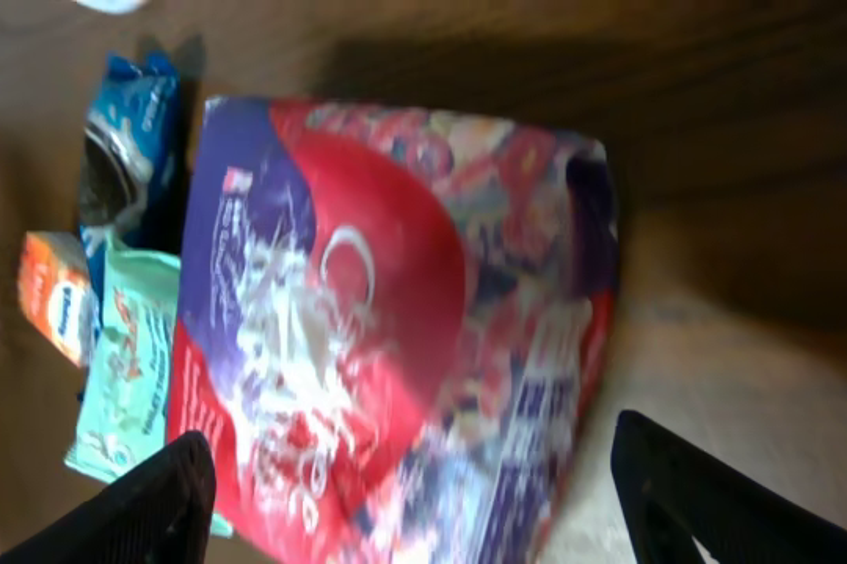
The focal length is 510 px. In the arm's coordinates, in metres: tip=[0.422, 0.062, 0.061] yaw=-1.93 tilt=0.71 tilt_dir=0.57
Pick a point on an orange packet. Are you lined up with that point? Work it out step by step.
Orange packet: at (52, 284)
Where the gripper would land if lowered vertically: (438, 443)
Gap right in the image ≈ -0.248 m
Gap up in the image ≈ 0.026 m
Image right, in the arm's axes = (cos(yaw), sin(yaw)) = (cos(-1.93), sin(-1.93)) = (-0.352, -0.936)
Image up, in the arm's axes = (-sin(yaw), cos(yaw)) = (0.936, -0.352)
Move = gap right * image right + gap up * image up = -0.248 * (-0.352, -0.936) + 0.026 * (0.936, -0.352) = (0.112, 0.223) m
Goal = tip + move = (0.422, 0.062) + (0.112, 0.223) = (0.534, 0.285) m
Distance to move = sqrt(0.112^2 + 0.223^2) = 0.250 m
Lined up (within 0.02 m)? 0.250 >= 0.02, so no
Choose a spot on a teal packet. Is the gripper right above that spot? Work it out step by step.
Teal packet: at (123, 412)
Where the gripper would land if lowered vertically: (438, 443)
Gap right in the image ≈ -0.163 m
Gap up in the image ≈ -0.026 m, ignoring height (the point only appears above the landing spot because of the viewpoint)
Image right, in the arm's axes = (cos(yaw), sin(yaw)) = (cos(-1.93), sin(-1.93)) = (-0.352, -0.936)
Image up, in the arm's axes = (-sin(yaw), cos(yaw)) = (0.936, -0.352)
Move = gap right * image right + gap up * image up = -0.163 * (-0.352, -0.936) + (-0.026) * (0.936, -0.352) = (0.033, 0.162) m
Goal = tip + move = (0.422, 0.062) + (0.033, 0.162) = (0.455, 0.224) m
Distance to move = sqrt(0.033^2 + 0.162^2) = 0.165 m
Lined up (within 0.02 m)? 0.165 >= 0.02, so no
